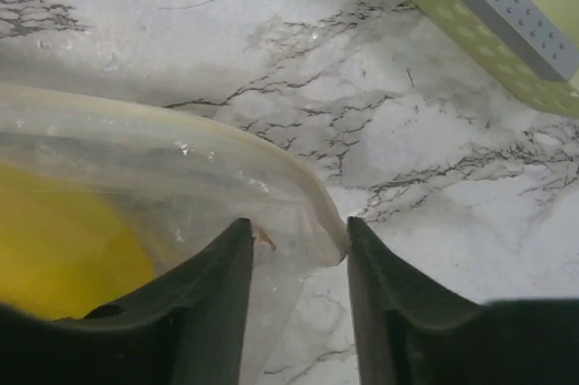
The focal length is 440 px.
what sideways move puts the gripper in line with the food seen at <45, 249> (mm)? left: 126 mm
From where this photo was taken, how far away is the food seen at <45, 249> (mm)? 211 mm
